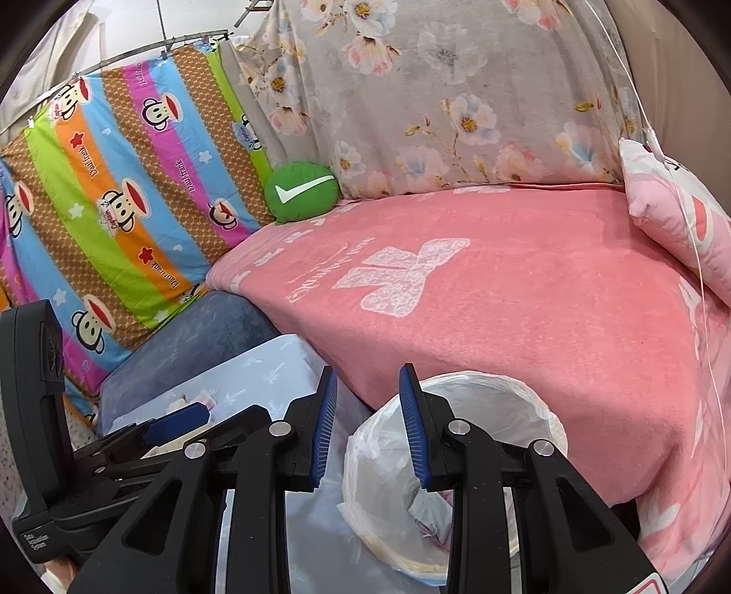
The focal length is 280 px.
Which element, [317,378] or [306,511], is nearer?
[306,511]

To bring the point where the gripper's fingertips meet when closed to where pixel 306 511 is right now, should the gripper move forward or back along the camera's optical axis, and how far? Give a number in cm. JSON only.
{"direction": "forward", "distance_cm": 13.3}

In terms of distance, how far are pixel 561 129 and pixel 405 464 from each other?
88.0 cm

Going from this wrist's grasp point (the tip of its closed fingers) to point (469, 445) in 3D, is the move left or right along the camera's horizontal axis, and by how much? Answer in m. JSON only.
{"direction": "right", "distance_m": 0.028}

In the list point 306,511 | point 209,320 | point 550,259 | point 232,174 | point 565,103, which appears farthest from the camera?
point 232,174

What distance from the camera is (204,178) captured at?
0.967m

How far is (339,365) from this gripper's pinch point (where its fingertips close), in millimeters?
474

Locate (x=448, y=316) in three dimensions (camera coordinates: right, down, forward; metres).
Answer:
(0.122, 0.014, 0.413)

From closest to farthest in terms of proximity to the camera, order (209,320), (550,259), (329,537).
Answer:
(329,537) < (550,259) < (209,320)

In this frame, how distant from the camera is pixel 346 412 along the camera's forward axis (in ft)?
1.694

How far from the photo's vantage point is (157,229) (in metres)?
0.850

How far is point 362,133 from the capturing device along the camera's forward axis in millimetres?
941

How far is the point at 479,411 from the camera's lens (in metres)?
0.359

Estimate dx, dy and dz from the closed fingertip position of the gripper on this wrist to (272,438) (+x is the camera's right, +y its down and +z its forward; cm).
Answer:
(-3.0, 0.3, -5.4)

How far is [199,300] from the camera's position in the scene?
1058 millimetres

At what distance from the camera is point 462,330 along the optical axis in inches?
14.96

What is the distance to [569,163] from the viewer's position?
0.577m

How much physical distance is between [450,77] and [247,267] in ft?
3.030

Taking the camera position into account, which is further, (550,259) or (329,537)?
(550,259)

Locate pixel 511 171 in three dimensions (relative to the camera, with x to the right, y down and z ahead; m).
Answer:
(0.450, -0.424, 0.730)

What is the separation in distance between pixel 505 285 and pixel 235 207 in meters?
1.157

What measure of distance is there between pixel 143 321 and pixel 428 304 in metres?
1.085

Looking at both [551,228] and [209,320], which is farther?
[209,320]

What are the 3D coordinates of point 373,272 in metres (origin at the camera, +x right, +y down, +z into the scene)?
(0.012, -0.075, 0.600)

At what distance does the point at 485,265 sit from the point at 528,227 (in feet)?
0.591

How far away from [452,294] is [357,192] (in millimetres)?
910

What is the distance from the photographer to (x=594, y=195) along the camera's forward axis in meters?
0.539
